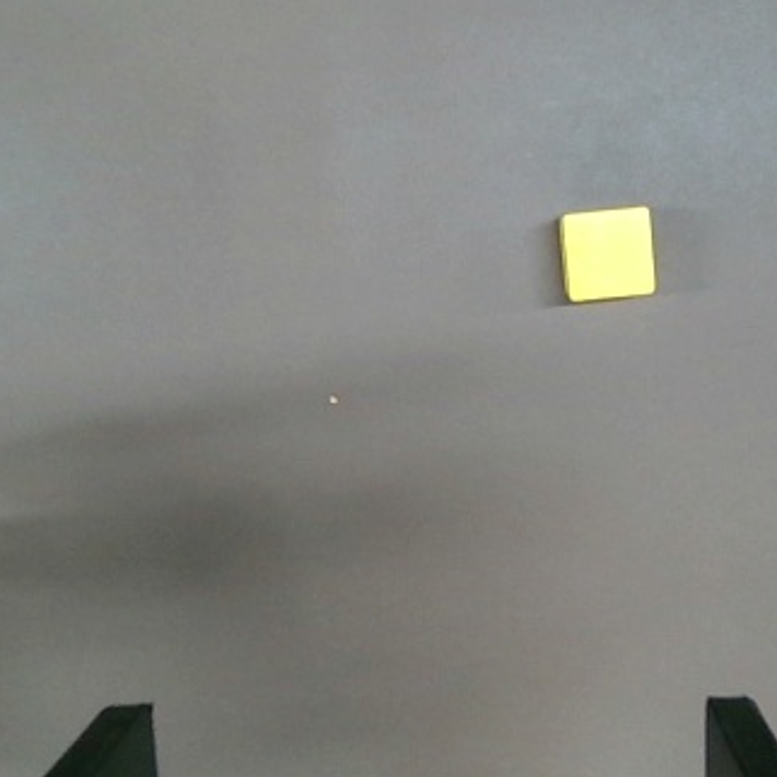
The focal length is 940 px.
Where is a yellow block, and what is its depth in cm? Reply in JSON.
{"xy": [609, 242], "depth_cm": 52.8}
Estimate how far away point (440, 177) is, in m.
0.569
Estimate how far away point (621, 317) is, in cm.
57.9
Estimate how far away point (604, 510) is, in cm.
59.9
